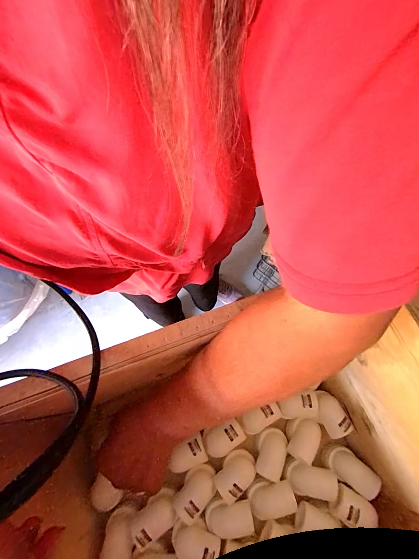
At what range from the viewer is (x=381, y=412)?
0.982ft

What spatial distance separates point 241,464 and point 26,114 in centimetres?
39.8

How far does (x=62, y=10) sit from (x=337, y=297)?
0.151 meters

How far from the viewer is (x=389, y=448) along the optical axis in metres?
0.302

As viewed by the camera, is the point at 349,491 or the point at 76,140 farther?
the point at 349,491

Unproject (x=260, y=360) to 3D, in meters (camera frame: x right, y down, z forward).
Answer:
(0.031, 0.050, 0.164)

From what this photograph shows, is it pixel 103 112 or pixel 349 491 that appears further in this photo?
pixel 349 491

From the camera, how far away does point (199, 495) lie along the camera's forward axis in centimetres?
32.0

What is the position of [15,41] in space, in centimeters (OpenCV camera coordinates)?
(-7.3, -8.9, 10.1)

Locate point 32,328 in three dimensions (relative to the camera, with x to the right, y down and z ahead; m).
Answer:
(-0.719, 0.200, 1.094)

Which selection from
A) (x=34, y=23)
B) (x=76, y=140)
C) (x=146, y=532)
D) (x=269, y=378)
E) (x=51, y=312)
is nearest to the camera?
(x=34, y=23)

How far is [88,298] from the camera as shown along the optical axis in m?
1.144

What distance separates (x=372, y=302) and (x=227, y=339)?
3.81 inches

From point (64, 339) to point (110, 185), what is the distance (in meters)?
1.120

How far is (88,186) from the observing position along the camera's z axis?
0.147m

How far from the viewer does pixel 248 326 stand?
0.577ft

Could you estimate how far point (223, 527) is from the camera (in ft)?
1.058

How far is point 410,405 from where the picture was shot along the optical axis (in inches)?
9.93

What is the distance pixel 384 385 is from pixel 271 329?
7.95 inches

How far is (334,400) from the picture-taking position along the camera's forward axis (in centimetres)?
36.2

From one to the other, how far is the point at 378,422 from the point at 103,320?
1030mm

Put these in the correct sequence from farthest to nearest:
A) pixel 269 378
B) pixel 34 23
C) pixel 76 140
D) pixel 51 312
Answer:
pixel 51 312, pixel 269 378, pixel 76 140, pixel 34 23

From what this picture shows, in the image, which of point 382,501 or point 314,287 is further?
point 382,501
